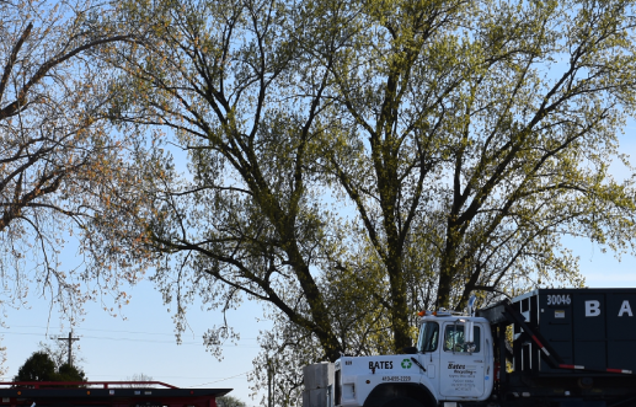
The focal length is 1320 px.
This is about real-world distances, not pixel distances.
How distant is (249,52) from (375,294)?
26.2 feet

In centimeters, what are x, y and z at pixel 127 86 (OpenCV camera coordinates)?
(-507, -310, 3490)

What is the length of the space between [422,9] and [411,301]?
28.4 feet

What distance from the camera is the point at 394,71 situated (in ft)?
123

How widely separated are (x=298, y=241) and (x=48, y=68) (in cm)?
1057

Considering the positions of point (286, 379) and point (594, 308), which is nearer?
point (594, 308)

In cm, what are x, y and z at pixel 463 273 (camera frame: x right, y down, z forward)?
(411, 198, 3763)

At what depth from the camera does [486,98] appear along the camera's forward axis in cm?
3799

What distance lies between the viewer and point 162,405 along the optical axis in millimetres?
25435

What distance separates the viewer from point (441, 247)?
37.0 m

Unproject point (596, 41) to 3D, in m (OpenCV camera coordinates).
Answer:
(8.11, -4.74, 38.47)

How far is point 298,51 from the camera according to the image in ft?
124

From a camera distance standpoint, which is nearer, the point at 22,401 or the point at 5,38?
the point at 22,401

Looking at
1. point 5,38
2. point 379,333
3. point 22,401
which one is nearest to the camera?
point 22,401

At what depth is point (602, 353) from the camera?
83.1ft

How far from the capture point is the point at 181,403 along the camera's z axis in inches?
1003

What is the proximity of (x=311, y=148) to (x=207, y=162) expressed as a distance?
322cm

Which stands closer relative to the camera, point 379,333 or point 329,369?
point 329,369

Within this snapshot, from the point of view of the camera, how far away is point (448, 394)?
25.4m

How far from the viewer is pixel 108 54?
29991 mm

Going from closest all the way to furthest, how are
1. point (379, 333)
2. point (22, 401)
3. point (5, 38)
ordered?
point (22, 401)
point (5, 38)
point (379, 333)

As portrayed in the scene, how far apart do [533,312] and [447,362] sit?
191 cm

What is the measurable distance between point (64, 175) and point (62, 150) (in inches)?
21.8
